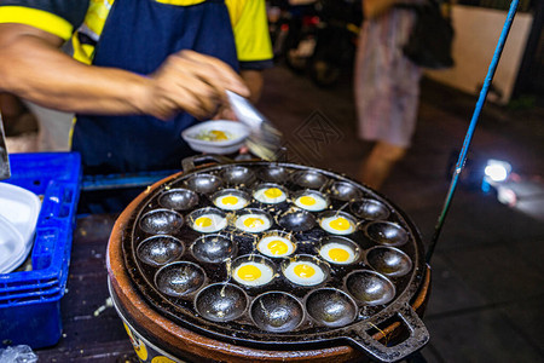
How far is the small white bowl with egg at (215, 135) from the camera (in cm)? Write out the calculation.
Edges: (181, 133), (246, 139)
Real size ≈ 10.4 cm
Size in pixels = √((246 - 181)² + (139 - 133)²) = 65 px
Focal length ≈ 600 px
Distance from the camera = focal length · real size / size in pixels = 600 · 10.4 / 65 = 96.0 cm
